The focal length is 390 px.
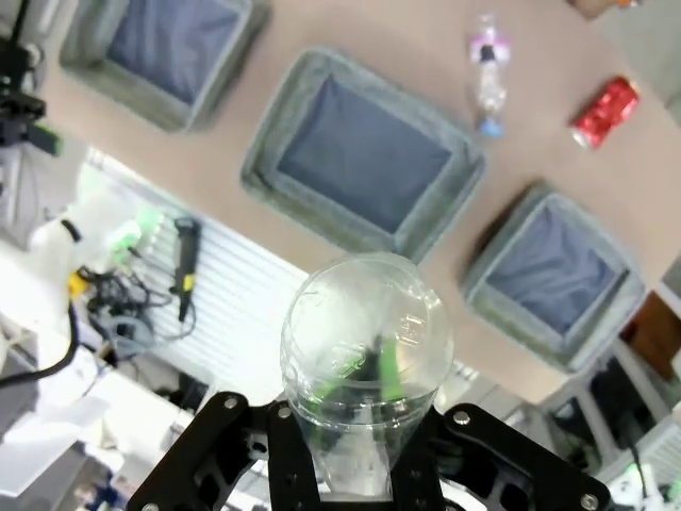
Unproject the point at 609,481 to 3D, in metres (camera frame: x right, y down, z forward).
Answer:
(1.064, 0.853, 1.092)

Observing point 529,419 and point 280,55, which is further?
point 529,419

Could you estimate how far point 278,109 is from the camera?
0.496 meters

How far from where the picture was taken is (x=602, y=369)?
1.563 meters

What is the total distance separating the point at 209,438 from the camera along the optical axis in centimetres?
9.4

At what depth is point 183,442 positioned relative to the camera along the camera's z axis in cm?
9.2

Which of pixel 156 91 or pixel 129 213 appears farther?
pixel 129 213

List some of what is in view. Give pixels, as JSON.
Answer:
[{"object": "crushed clear plastic bottle", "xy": [367, 341]}]

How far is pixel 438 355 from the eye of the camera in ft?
0.328

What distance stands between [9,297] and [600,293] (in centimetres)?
99.4

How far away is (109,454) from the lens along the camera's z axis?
1.074 meters

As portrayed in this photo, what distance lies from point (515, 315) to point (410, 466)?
24.24 inches

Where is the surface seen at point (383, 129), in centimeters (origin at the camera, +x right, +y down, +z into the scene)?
(6.4, -19.2, 52.9)

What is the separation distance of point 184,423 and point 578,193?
1046mm

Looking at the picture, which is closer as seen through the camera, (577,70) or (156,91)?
(577,70)

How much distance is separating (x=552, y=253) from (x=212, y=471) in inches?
24.57

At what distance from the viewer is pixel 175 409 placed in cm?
92.9

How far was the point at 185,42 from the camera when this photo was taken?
49.6 centimetres
